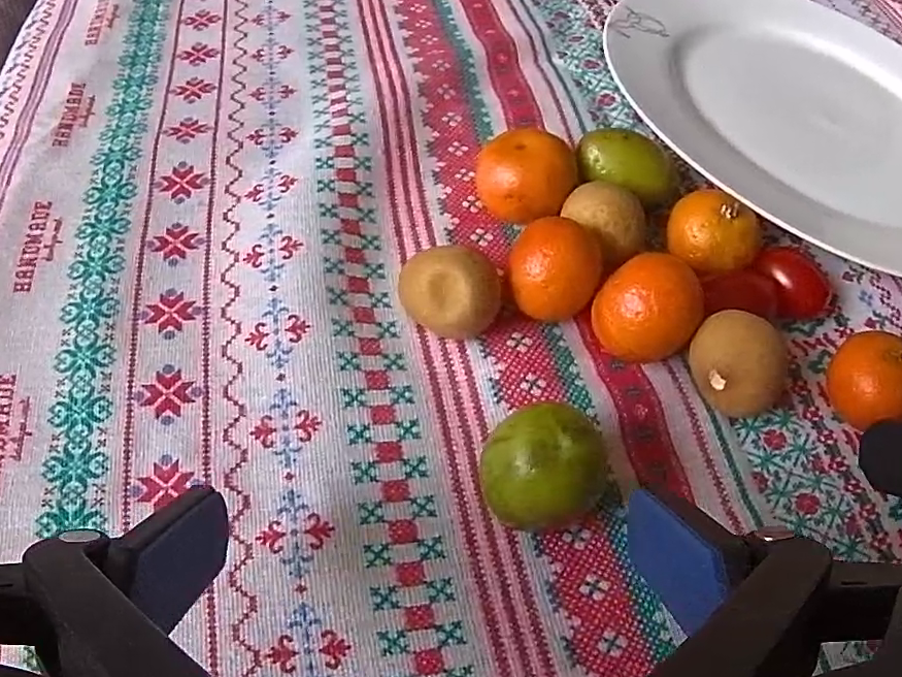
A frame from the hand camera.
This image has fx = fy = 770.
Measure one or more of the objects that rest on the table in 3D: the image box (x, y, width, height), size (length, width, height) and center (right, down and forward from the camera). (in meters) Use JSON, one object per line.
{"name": "green round fruit", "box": [479, 402, 130, 128], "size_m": [0.027, 0.023, 0.028], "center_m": [0.021, 0.033, 0.175]}
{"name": "brown kiwi", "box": [688, 310, 101, 108], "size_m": [0.024, 0.023, 0.023], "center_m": [0.077, 0.010, 0.201]}
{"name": "brown kiwi", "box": [397, 246, 105, 92], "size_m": [0.026, 0.018, 0.021], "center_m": [-0.001, -0.010, 0.211]}

